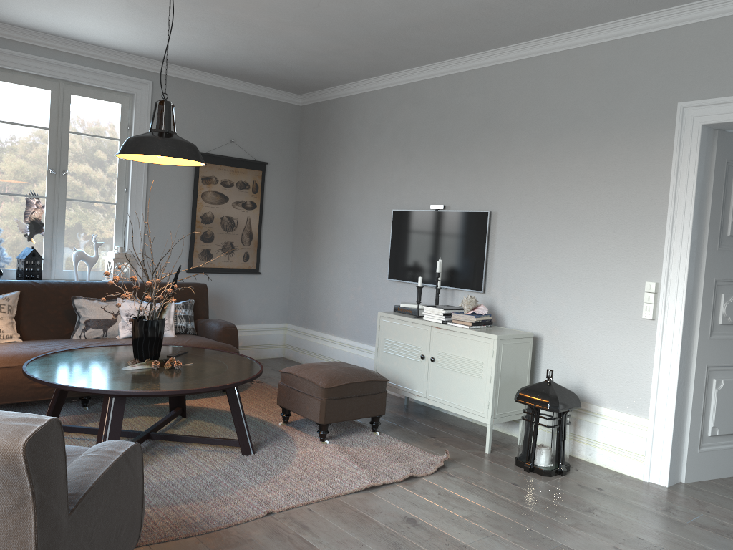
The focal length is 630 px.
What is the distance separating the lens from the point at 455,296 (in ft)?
16.2

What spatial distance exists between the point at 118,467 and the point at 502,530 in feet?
5.85

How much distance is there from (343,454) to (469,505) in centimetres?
84

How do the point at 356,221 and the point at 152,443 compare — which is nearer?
the point at 152,443

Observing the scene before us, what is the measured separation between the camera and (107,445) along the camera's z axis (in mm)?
2112

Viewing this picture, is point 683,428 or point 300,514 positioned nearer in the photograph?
point 300,514

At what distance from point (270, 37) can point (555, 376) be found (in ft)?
10.4

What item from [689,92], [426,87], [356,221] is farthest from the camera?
[356,221]

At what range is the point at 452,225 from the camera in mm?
4935

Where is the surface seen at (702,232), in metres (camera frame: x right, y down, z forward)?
(1.94, -0.22, 3.66)

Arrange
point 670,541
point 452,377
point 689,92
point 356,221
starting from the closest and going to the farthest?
point 670,541
point 689,92
point 452,377
point 356,221

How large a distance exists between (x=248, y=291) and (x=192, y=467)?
124 inches

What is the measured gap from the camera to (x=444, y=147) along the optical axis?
507cm

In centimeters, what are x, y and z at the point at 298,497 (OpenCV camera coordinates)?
(-33, 111, 311)

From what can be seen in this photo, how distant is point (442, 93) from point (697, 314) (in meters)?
2.56

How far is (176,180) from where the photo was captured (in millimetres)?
5859

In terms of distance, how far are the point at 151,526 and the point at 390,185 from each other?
3.57m

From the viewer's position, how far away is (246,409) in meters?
4.58

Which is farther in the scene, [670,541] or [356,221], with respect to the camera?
[356,221]

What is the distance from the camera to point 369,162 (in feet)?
19.0

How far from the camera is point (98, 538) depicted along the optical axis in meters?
1.88

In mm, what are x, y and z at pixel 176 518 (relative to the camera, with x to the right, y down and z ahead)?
(-836, 1091, 2793)

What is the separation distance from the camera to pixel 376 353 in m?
4.85
